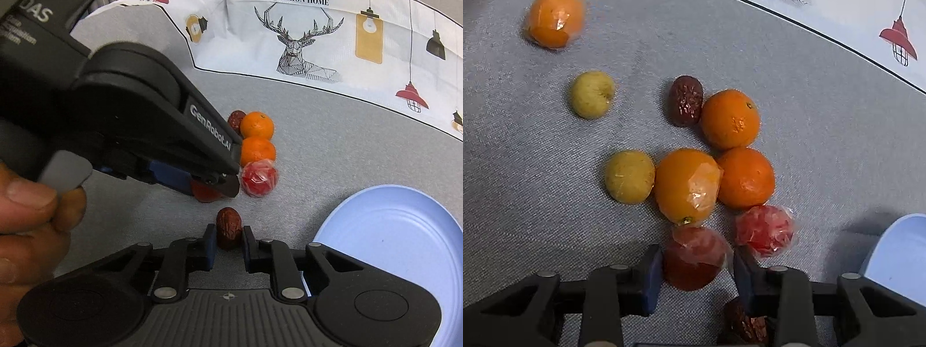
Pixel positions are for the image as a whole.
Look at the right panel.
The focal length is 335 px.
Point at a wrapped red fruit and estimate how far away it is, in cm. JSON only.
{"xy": [694, 258], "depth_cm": 14.5}
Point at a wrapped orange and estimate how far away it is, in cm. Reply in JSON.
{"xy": [688, 185], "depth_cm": 16.2}
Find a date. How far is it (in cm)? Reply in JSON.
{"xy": [686, 100], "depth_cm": 19.5}
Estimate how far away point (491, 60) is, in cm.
17.0
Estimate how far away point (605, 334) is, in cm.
6.5
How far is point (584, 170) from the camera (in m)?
0.172
